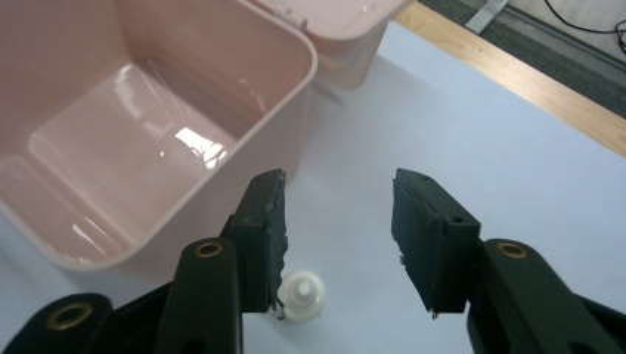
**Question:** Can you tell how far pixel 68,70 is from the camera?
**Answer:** It's 27.7 centimeters away.

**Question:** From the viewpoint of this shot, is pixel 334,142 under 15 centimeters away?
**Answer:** no

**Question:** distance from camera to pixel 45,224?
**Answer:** About 25.0 centimeters from the camera.

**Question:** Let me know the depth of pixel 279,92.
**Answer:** It's 23.5 centimeters away.

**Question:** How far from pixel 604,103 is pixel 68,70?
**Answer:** They're about 160.8 centimeters apart.

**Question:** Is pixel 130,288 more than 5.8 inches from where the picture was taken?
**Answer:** yes

